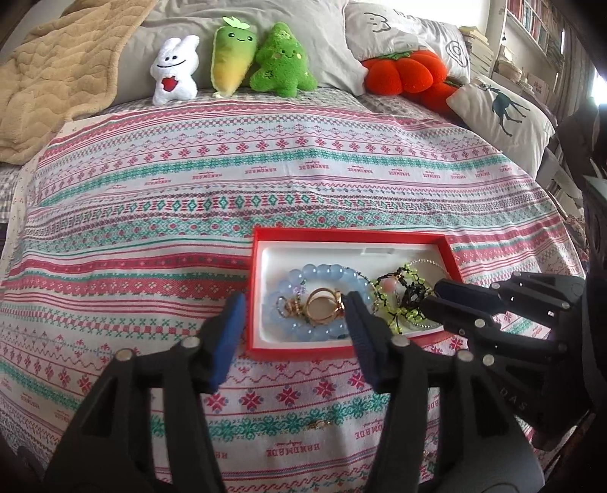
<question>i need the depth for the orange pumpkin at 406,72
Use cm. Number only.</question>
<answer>52.8</answer>
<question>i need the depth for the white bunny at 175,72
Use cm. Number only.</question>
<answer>37.3</answer>
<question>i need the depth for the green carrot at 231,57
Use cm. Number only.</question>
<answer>38.8</answer>
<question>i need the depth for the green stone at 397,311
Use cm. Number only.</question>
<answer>16.1</answer>
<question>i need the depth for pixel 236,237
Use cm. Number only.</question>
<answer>22.6</answer>
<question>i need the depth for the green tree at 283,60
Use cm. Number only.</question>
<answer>41.4</answer>
